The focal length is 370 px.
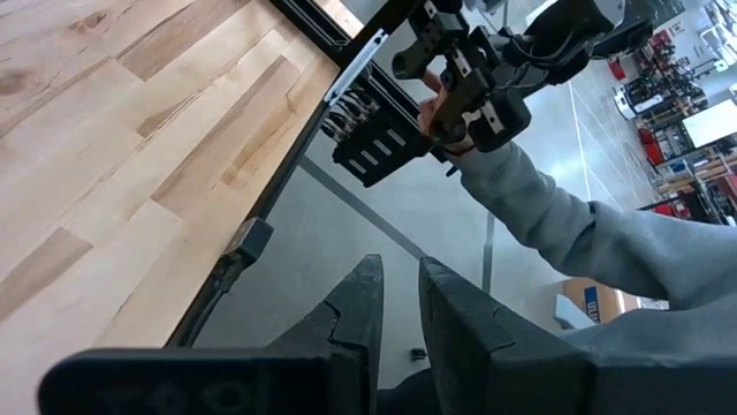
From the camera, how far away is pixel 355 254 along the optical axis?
5.523 feet

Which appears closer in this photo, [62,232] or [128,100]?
[62,232]

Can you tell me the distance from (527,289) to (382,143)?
2.233 m

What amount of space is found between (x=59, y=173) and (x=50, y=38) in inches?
6.15

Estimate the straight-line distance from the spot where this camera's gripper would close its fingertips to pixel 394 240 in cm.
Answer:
178.9

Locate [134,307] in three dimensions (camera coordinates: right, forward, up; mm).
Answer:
(-220, 343, -90)

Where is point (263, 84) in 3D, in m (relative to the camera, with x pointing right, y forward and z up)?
(-0.161, 0.556, 0.188)

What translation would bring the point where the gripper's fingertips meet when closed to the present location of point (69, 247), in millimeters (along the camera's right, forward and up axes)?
(-279, 219, -14)

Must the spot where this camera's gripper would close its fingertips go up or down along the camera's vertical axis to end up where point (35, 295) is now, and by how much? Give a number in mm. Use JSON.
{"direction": "down", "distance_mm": 51}

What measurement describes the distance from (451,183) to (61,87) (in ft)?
7.483

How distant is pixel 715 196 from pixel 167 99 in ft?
16.506

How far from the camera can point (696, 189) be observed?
3.497m

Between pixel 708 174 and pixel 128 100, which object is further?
pixel 708 174

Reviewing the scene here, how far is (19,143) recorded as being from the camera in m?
0.334

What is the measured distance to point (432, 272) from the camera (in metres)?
0.092

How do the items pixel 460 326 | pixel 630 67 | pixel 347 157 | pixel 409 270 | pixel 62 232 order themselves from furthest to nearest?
pixel 630 67 > pixel 409 270 > pixel 347 157 > pixel 62 232 > pixel 460 326

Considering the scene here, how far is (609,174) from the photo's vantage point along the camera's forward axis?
192.83 inches

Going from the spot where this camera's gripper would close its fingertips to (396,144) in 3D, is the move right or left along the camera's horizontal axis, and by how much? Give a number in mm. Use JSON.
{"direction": "right", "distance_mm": 43}

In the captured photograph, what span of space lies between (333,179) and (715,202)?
3.940m

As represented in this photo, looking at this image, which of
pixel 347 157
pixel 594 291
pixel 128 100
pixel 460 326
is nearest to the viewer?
pixel 460 326

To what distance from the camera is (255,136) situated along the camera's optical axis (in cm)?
50.9

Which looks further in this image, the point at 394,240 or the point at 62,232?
the point at 394,240

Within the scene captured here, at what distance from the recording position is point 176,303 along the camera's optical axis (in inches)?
14.42

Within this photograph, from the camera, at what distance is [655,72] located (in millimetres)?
5369

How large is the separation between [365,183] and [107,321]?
24.07 inches

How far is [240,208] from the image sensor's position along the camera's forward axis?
45.3 centimetres

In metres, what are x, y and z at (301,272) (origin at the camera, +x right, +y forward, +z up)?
(-0.273, 1.459, -0.243)
